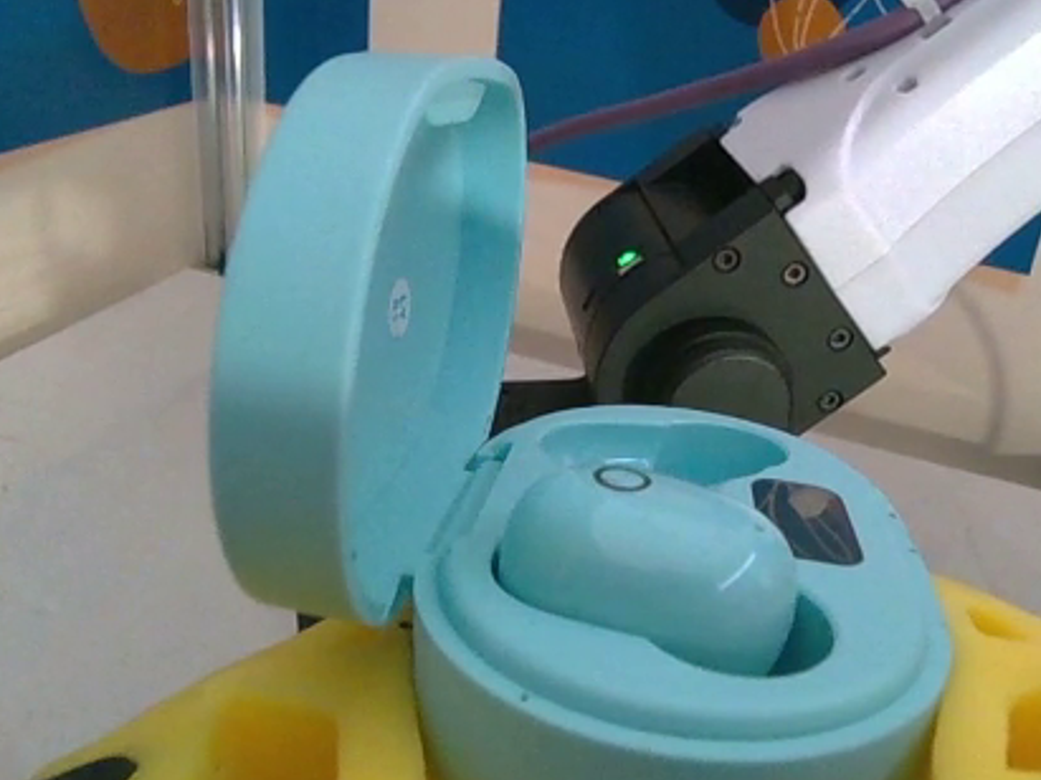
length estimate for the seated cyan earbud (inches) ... 0.8
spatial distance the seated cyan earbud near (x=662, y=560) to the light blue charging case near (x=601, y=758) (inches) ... 0.5
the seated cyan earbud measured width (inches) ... 0.5
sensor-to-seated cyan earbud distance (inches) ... 2.6
